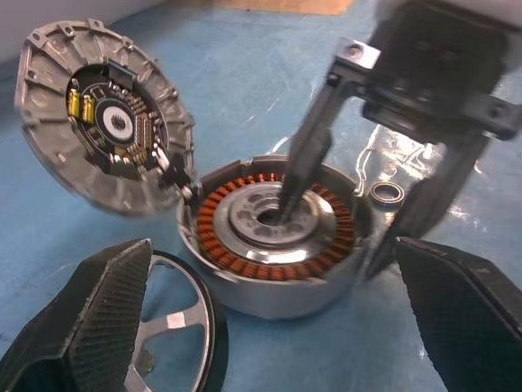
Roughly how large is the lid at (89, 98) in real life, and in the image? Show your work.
Actual size ≈ 9.2 cm
Edges: (40, 28), (166, 208)
Size in pixels = sqrt((166 - 40)^2 + (208 - 28)^2) = 220 px
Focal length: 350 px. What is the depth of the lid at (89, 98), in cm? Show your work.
Depth = focal length * actual size / size in pixels = 350 * 9.2 / 220 = 14.6 cm
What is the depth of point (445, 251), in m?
0.081
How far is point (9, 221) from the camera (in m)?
0.224
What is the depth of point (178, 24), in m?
0.526
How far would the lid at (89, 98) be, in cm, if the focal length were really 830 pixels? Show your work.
Depth = focal length * actual size / size in pixels = 830 * 9.2 / 220 = 34.7 cm
